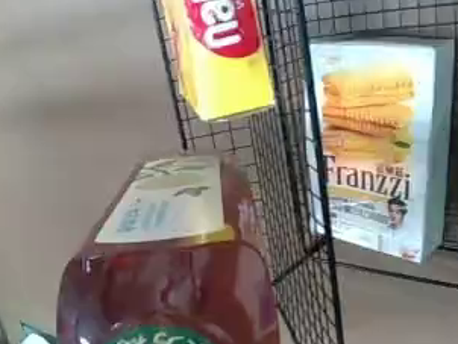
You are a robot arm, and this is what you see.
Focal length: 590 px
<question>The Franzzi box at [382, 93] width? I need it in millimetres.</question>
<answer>About 87 mm</answer>
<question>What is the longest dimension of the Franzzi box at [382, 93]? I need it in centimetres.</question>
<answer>About 15.8 cm</answer>
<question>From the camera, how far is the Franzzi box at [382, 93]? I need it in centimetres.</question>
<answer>About 40.0 cm</answer>
